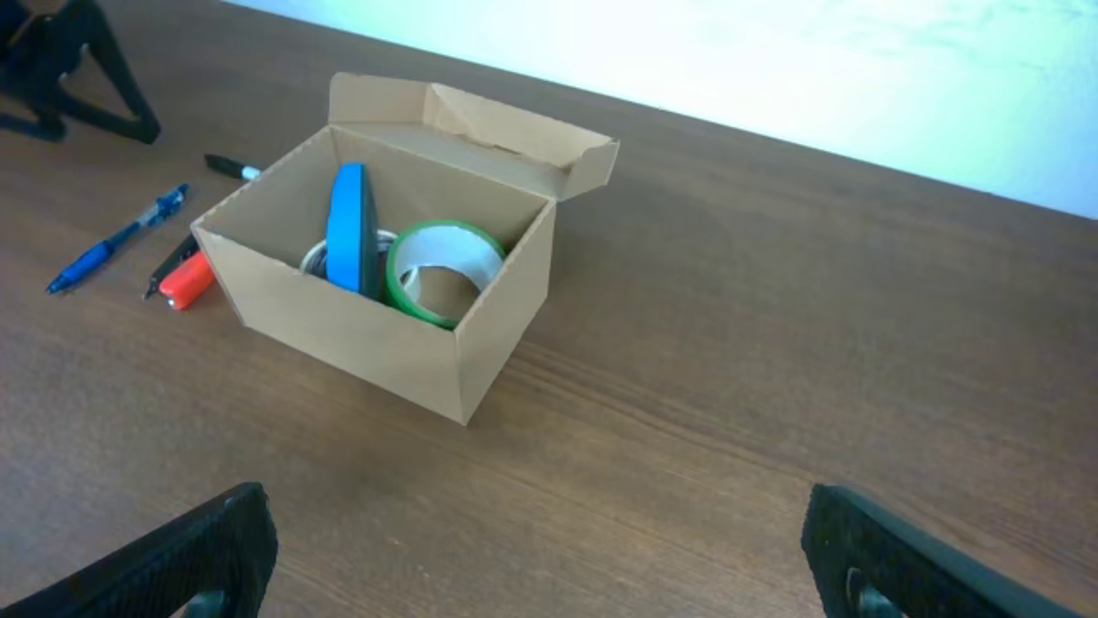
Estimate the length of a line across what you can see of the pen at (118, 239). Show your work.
Physical span ≈ 13.5 cm
Edges: (47, 291), (186, 191)
Span in the image = √((186 − 47)² + (291 − 191)²) = 171 px
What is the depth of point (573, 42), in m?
0.65
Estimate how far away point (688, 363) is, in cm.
42.5
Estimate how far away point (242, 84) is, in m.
0.64
